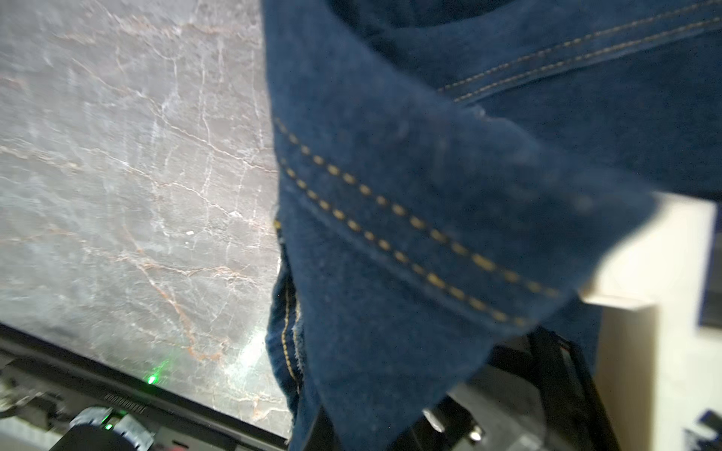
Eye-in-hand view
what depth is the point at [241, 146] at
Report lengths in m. Close to 0.142 m.
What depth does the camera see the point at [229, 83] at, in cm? 13.1 cm, roughly.
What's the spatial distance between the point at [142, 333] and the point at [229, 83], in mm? About 193 mm, straight-line.
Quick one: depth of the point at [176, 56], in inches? Looks like 5.1 in.
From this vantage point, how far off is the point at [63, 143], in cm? Estimated at 15.1 cm.
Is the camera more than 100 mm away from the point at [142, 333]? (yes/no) yes
